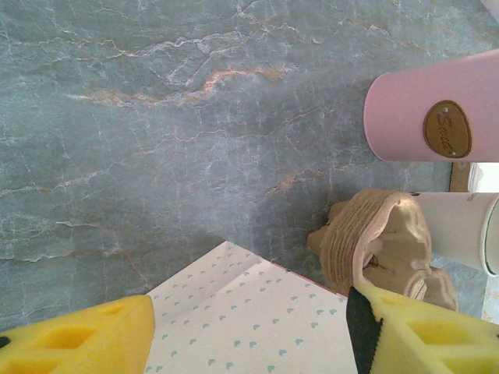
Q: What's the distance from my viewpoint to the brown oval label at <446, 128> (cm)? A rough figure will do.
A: Maybe 28 centimeters.
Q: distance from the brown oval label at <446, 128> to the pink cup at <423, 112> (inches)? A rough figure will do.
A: 1 inch or so.
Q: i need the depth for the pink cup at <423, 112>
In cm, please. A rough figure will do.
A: I'd estimate 29 centimeters.
